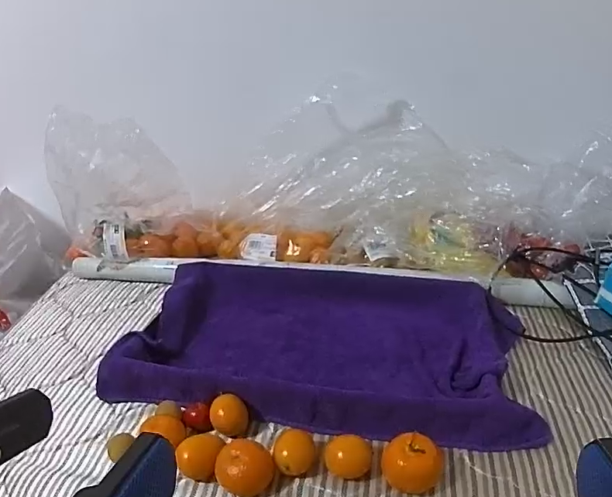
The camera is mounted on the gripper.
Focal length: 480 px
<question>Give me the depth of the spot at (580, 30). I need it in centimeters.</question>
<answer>I'd estimate 53.6cm.</answer>
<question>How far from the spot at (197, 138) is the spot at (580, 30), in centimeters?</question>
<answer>I'd say 57.7cm.</answer>
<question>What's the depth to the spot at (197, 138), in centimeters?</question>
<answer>Estimated at 69.7cm.</answer>
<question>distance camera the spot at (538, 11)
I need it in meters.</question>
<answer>Around 0.540m.</answer>
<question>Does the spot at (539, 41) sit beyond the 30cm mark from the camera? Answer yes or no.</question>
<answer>yes</answer>
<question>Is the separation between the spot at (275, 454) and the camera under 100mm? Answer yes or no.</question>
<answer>no</answer>
